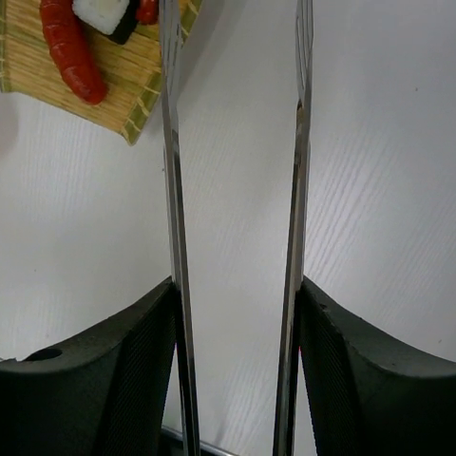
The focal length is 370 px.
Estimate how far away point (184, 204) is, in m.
0.350
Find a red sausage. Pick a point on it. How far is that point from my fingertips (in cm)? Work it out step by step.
Where the fingertips would meet: at (235, 281), depth ~ 14.9 cm
Red sausage: at (65, 37), depth ~ 27.9 cm
Forward = object depth - fingertip depth = 27.9 - 14.9 = 13.0 cm
Right of the fingertips ~ -13.2 cm
Down from the fingertips ~ -16.7 cm
Distance = sqrt(forward**2 + right**2 + down**2) = sqrt(13.0**2 + (-13.2)**2 + (-16.7)**2) = 24.9 cm
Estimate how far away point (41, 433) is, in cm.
5.1
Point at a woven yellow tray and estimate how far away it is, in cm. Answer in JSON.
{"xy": [129, 66], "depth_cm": 30.0}
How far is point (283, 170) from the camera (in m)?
0.327
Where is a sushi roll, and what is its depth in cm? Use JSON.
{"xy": [113, 18], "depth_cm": 27.8}
